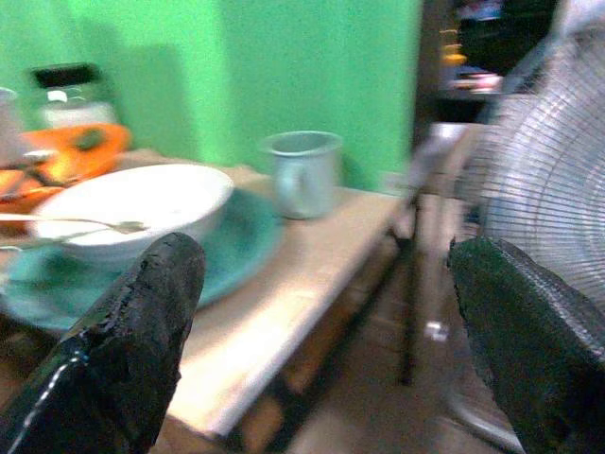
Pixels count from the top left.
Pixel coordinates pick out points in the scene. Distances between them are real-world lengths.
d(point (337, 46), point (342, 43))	7 millimeters.
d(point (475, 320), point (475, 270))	12 millimeters.
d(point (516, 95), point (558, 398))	436 millimeters.
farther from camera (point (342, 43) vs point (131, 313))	Point (342, 43).
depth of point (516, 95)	415 millimeters.
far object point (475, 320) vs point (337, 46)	Point (337, 46).
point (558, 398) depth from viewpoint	62 millimeters.
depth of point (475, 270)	86 millimeters.
